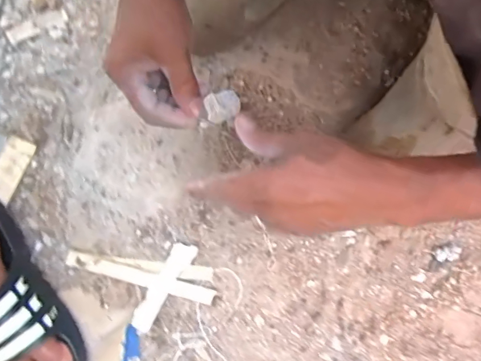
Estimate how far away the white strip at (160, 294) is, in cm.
48.1
